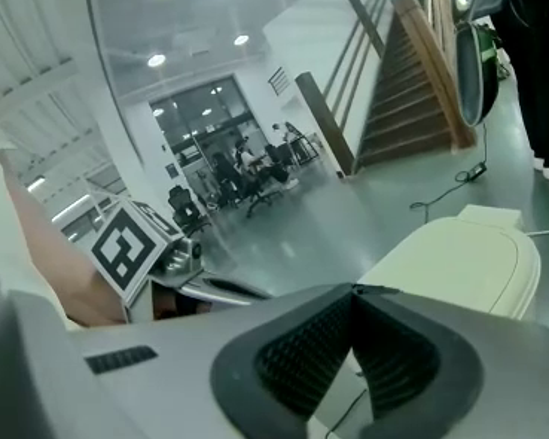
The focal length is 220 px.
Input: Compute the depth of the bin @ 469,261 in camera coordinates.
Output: 0.22 meters
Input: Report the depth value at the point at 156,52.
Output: 5.15 meters
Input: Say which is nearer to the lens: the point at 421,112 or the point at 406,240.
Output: the point at 406,240
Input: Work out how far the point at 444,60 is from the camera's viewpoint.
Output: 1.00 meters
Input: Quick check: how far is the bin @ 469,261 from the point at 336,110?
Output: 2.71 meters
